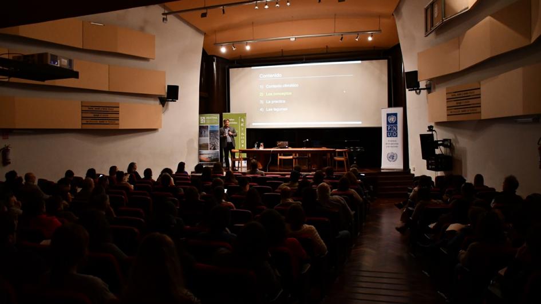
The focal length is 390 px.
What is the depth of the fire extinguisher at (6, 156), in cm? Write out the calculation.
Edges: (5, 145), (5, 166)
Actual size ≈ 40.2 cm
Apparent size = 166 − 145 = 21 px
Distance = focal length × actual size ÷ apparent size = 390 × 40.2 ÷ 21 = 746.6 cm
